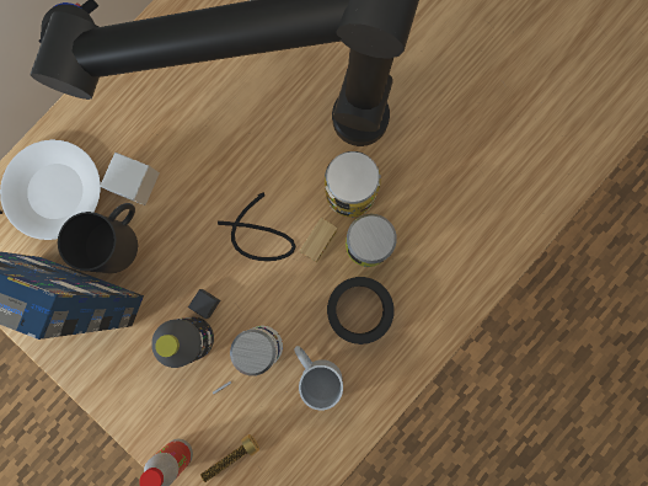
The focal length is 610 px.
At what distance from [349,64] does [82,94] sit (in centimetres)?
32.8

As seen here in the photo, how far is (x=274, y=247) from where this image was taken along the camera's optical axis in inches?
39.66

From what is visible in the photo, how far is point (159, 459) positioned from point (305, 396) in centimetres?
22.8

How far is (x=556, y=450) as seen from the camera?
172.9 centimetres

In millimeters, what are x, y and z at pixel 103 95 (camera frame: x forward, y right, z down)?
(1037, -378, -254)

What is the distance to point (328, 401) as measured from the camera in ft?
3.110

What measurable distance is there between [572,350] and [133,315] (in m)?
1.289

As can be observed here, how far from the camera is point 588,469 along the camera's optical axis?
1723 mm

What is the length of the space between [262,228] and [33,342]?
1.381 feet

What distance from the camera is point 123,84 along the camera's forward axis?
103.8 centimetres

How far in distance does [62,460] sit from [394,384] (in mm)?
1227

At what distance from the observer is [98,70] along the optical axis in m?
0.706

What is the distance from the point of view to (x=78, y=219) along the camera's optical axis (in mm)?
934

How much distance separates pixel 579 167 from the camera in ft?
3.307

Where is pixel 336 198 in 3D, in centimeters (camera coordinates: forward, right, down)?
(89.2, 1.8, -6.5)

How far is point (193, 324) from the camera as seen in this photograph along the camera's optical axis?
909mm

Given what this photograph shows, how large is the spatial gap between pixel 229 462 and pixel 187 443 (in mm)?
76

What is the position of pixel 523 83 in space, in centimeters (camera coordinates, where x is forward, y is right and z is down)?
(102.3, 33.6, -27.0)
